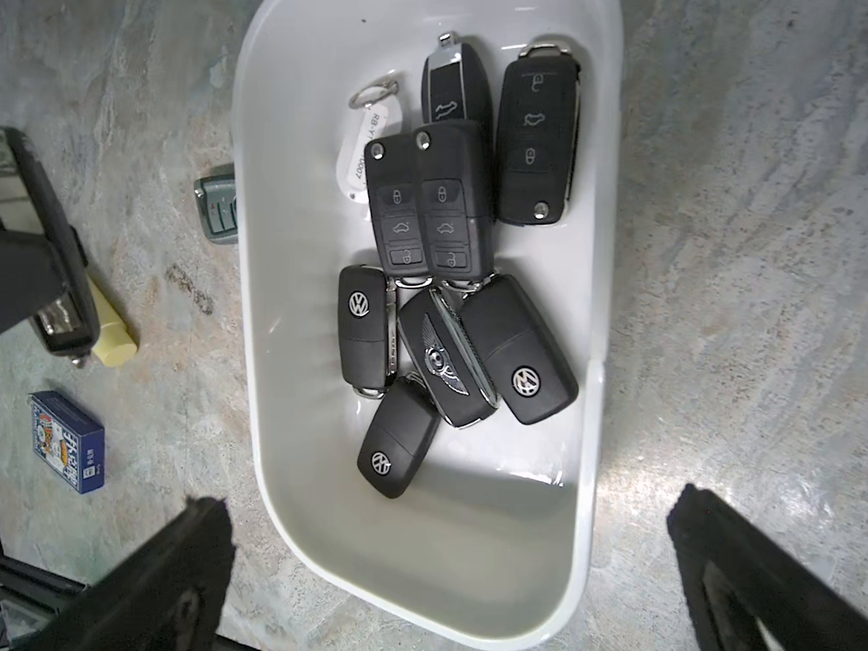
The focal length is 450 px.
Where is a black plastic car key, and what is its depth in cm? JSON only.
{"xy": [365, 291], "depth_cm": 23.9}
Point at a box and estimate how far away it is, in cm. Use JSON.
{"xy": [69, 440], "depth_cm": 38.7}
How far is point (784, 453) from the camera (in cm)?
17.8
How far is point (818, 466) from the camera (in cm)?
17.3
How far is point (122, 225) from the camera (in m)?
0.356
